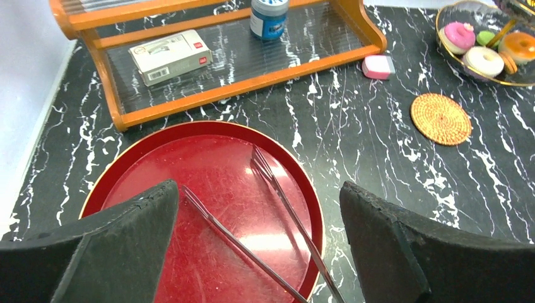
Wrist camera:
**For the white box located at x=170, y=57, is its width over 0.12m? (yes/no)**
no

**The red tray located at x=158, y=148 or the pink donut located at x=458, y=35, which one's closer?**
the red tray

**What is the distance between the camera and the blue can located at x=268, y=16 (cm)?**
46.1cm

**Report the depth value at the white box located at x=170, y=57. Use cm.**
41.8cm

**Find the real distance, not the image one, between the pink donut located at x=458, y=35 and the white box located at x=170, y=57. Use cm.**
55.0cm

